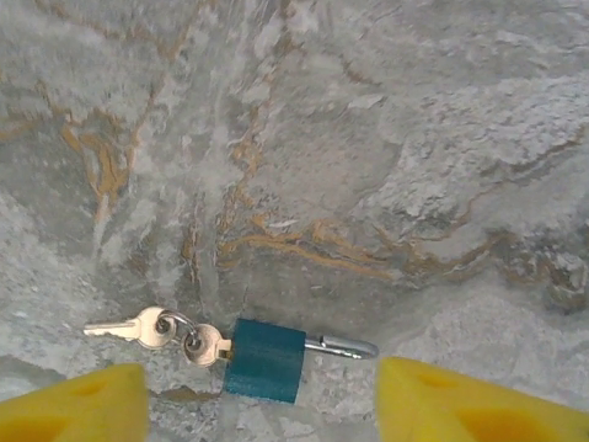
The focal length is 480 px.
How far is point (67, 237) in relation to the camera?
0.517 ft

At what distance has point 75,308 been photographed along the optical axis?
0.16 m

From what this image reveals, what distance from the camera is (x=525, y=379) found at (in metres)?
0.19

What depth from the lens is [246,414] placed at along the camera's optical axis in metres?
0.17

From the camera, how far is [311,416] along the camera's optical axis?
0.562ft

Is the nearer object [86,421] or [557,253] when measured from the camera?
[86,421]

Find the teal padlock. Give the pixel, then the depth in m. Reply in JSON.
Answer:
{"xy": [263, 360], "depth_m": 0.160}

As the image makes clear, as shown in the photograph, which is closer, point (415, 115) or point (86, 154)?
point (86, 154)

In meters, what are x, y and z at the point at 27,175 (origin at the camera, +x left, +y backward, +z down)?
(0.091, -0.156, -0.015)

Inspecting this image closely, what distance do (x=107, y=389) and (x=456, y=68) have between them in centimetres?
17.7

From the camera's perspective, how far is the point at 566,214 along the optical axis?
20.2 centimetres

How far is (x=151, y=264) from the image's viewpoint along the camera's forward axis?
16.4 centimetres

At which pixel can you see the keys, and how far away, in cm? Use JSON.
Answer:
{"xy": [142, 328], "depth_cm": 15.9}

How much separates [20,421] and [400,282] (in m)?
0.14

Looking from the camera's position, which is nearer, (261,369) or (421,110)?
(261,369)

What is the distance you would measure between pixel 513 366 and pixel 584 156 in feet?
0.30

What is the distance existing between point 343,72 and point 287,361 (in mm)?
108

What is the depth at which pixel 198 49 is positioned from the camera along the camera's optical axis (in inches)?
6.79

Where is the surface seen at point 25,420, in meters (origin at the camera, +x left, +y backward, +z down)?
(0.041, -0.070, 0.030)

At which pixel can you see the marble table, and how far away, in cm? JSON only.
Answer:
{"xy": [413, 90], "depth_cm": 19.1}
